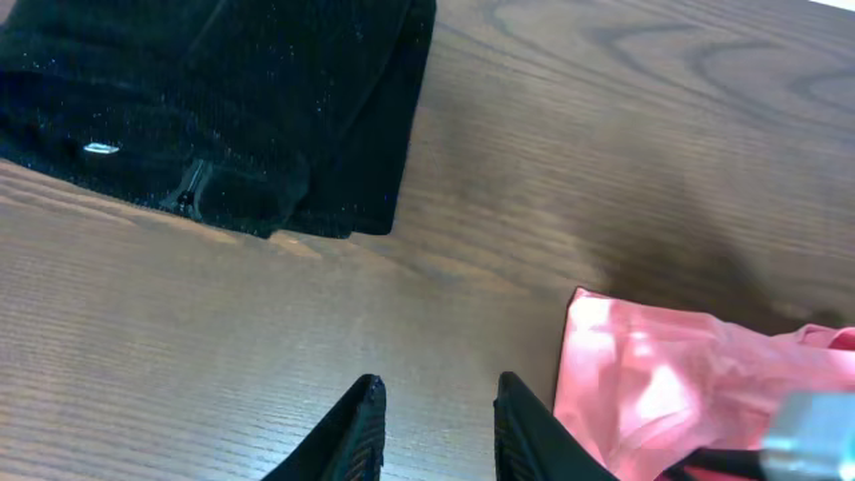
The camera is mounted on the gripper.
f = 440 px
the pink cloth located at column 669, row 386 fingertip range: 23.3 centimetres
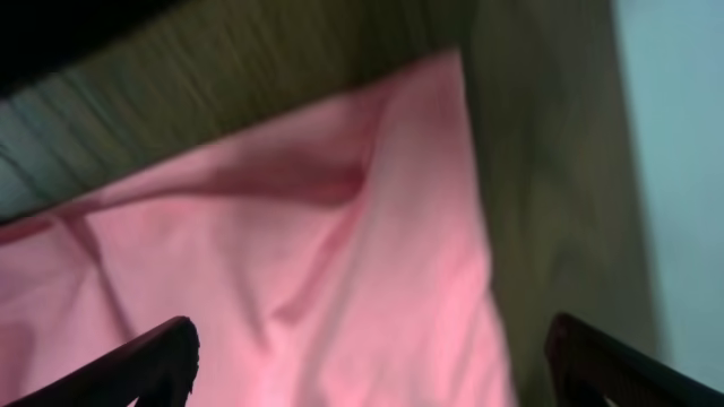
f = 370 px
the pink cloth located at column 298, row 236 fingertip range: 8.4 centimetres
